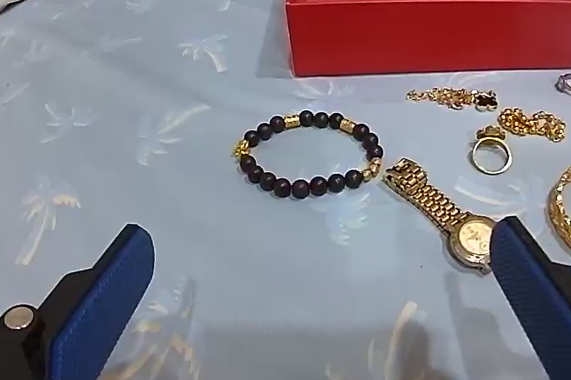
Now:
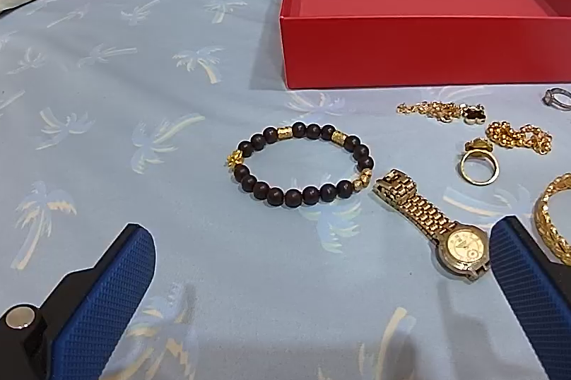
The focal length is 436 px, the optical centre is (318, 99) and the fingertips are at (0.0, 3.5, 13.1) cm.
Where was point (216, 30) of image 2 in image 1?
[222, 17]
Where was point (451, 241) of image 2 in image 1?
[463, 232]
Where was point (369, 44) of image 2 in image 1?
[378, 29]
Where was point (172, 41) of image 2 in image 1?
[177, 30]
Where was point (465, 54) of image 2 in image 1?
[476, 39]
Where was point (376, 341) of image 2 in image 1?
[386, 336]
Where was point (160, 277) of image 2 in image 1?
[162, 274]
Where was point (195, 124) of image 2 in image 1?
[201, 114]
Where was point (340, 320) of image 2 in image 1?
[349, 314]
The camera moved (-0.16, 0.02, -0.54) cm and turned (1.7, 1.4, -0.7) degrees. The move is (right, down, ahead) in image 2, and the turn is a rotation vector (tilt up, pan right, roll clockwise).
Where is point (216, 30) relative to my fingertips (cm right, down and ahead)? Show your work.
In image 1: (222, 17)
Lens distortion: small
Corrected for the turn = (222, 17) rotated by (-1.7, -1.4, 0.7) degrees = (212, 29)
Parallax in x = 212 - 216 = -4 px, too small to triangulate
Depth by eye ≈ 34.8 cm
Right of the camera ≈ -8.4 cm
Down from the camera ≈ -5.7 cm
From the fingertips = (right, down, depth) - fingertips = (-8.4, -5.7, 34.8) - (0.0, 3.5, 13.1) = (-8.4, -9.2, 21.7) cm
If I closed now, would that point be between the fingertips? no
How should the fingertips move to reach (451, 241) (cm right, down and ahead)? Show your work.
In image 1: (463, 232)
Lens distortion: too large to triangulate
Depth by eye ≈ 16.6 cm
Right of the camera ≈ 5.5 cm
Down from the camera ≈ 5.8 cm
From the fingertips = (right, down, depth) - fingertips = (5.5, 5.8, 16.6) - (0.0, 3.5, 13.1) = (5.5, 2.3, 3.5) cm
If I closed now, would that point be between the fingertips? no
